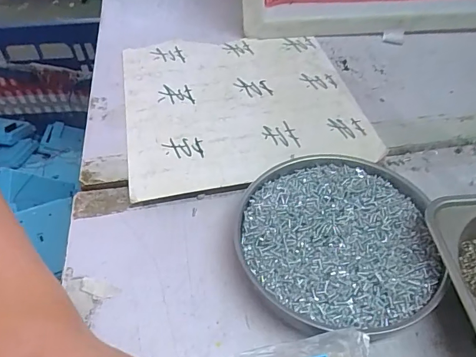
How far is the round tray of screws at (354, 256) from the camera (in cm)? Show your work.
Edges: (233, 245), (436, 246)
Actual size ≈ 13.8 cm
Size in pixels = √((436 − 233)² + (246 − 245)²) = 203 px
Focal length ≈ 420 px
Distance = focal length × actual size ÷ size in pixels = 420 × 13.8 ÷ 203 = 28.6 cm
